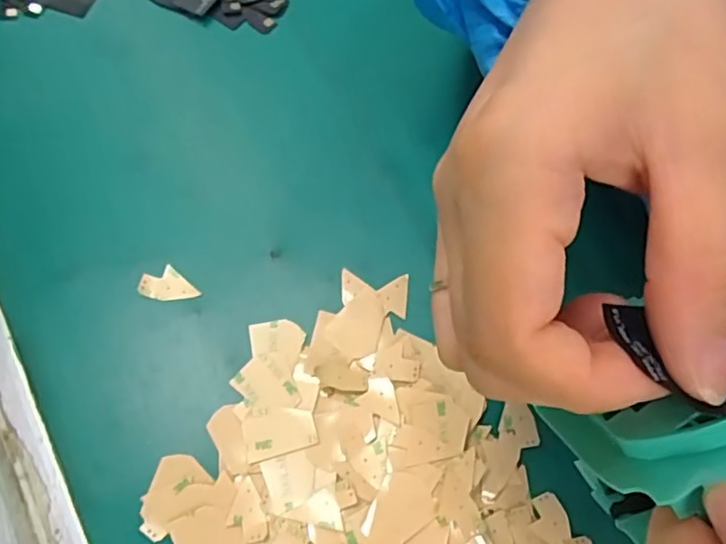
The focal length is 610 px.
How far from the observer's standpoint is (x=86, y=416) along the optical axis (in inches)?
10.16

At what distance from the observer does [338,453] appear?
0.24 m

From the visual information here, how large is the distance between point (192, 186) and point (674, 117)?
23.0 centimetres

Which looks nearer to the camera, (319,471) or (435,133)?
(319,471)

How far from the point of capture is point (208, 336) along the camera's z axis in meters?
0.27

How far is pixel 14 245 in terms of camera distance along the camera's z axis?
288 mm

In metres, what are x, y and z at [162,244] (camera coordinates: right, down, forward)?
(-0.092, -0.012, 0.287)

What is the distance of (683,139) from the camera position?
12.2 centimetres

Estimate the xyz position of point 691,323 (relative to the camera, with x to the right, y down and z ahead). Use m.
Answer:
(0.067, 0.011, 0.123)

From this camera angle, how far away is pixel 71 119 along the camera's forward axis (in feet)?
1.02

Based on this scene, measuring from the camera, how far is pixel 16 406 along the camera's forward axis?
0.844 feet

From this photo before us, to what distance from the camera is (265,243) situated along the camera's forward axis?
0.944 feet

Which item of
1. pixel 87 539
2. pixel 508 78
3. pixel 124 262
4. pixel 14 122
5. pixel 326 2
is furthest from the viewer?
pixel 326 2

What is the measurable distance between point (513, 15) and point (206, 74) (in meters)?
0.19

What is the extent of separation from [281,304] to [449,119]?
12.8cm

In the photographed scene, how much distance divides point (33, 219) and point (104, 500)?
0.440 feet

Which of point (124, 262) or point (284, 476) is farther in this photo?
point (124, 262)

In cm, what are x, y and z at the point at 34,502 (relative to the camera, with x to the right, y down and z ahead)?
(-13.2, 9.3, 24.2)

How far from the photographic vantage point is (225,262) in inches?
11.15

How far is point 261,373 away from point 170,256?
0.07 metres

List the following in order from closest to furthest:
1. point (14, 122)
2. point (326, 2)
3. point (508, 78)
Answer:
1. point (508, 78)
2. point (14, 122)
3. point (326, 2)

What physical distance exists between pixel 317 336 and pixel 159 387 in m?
0.07
